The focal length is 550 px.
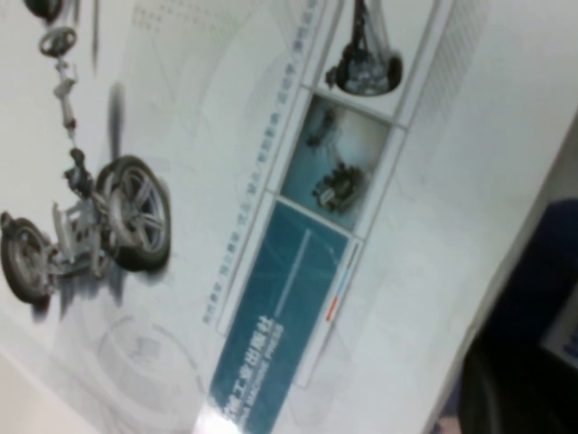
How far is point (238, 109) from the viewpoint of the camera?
136mm

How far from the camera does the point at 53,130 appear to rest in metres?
0.17

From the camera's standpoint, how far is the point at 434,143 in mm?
113

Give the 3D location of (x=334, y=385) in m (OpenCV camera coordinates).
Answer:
(0.011, 0.037, 0.128)

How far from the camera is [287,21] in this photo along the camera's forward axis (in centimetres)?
12.7

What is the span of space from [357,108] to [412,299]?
43 mm

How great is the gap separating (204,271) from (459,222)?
6.6cm

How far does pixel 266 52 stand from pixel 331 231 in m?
0.04

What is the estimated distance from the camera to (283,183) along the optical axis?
0.429 ft

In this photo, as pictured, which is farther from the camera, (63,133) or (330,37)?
(63,133)

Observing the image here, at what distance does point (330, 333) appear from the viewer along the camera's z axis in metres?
0.13

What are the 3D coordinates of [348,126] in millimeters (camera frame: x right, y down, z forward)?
(14, -23, 122)

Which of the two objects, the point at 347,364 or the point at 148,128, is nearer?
the point at 347,364

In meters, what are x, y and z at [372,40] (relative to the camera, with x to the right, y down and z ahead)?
(0.018, -0.040, 0.118)

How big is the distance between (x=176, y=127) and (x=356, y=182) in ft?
0.17

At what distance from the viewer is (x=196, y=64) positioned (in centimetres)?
14.1

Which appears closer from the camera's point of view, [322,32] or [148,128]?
[322,32]

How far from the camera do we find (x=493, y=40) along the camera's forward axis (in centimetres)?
10.6

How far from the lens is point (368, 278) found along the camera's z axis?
122 mm

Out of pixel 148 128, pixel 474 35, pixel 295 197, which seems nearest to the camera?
pixel 474 35

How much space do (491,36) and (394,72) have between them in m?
0.02

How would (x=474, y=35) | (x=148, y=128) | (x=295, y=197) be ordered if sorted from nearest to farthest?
(x=474, y=35) < (x=295, y=197) < (x=148, y=128)

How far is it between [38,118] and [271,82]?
3.29 inches
